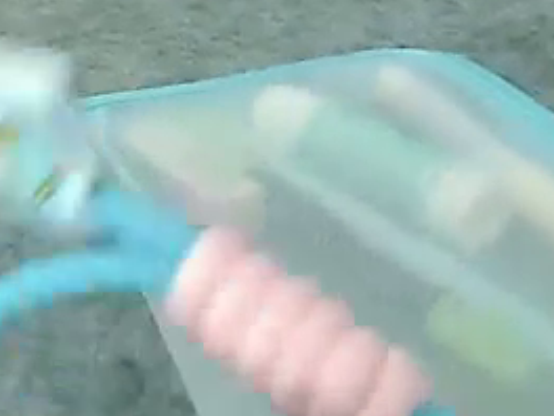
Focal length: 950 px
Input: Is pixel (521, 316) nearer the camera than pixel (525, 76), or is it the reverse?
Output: I'd say pixel (521, 316).
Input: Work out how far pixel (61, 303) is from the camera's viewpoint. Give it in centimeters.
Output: It's about 25.9 cm away.
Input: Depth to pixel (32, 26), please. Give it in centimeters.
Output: 35.9 cm from the camera.
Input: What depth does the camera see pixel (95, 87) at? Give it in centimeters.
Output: 33.0 cm, roughly.
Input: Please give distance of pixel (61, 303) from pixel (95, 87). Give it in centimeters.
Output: They're about 9.9 cm apart.
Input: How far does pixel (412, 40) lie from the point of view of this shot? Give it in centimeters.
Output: Around 33.8 cm.
